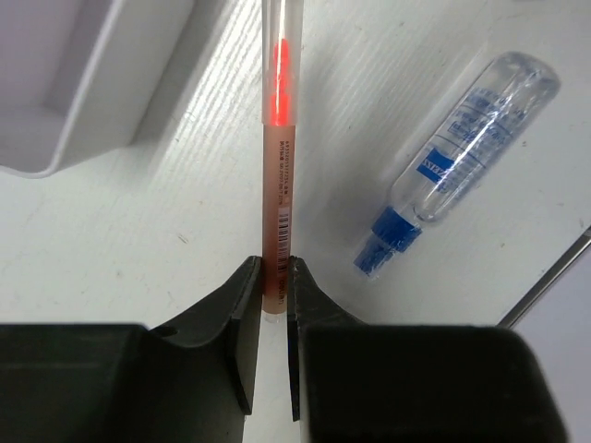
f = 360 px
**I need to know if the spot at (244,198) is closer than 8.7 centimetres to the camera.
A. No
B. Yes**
A

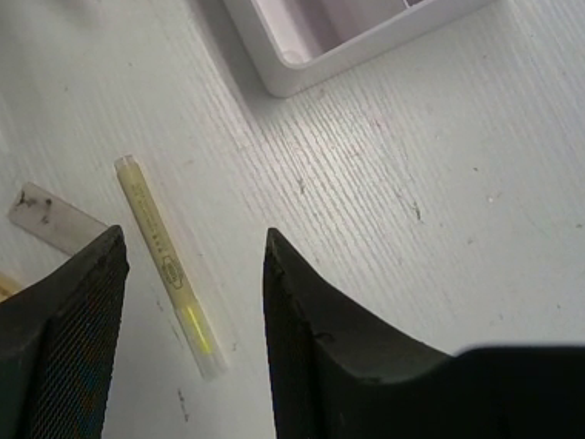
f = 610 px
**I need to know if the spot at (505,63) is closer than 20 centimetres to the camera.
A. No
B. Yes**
A

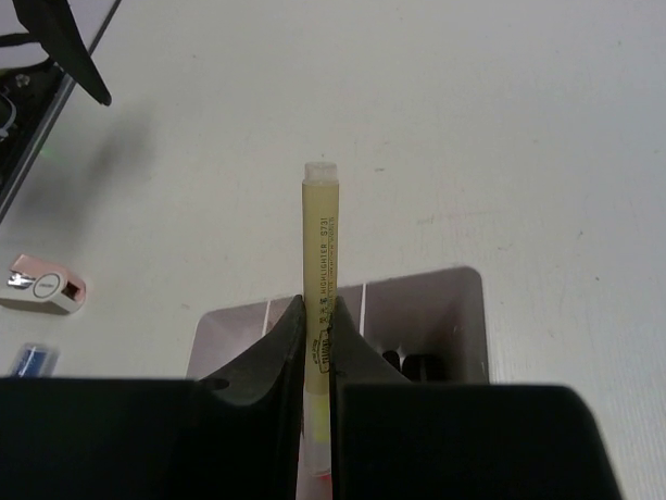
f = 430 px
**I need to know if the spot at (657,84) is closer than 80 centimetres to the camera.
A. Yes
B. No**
A

